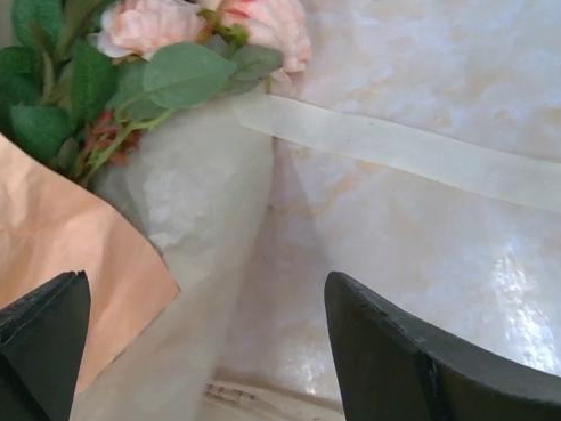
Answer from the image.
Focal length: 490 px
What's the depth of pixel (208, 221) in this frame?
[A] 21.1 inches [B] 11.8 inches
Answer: B
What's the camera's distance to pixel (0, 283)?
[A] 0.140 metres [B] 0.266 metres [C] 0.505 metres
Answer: B
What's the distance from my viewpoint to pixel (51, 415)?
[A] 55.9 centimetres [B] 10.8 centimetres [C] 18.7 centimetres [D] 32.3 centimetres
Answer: B
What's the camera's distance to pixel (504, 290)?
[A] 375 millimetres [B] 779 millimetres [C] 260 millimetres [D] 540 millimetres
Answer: C
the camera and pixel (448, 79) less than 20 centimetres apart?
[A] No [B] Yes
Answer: A
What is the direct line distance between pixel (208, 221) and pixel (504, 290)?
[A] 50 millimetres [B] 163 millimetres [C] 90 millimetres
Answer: B
